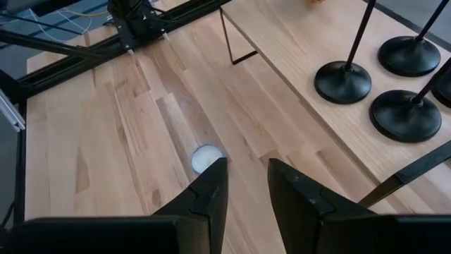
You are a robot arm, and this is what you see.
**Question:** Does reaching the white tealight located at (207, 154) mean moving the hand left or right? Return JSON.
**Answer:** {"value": "left"}

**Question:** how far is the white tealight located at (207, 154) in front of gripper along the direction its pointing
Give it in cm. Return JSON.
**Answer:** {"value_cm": 27.2}

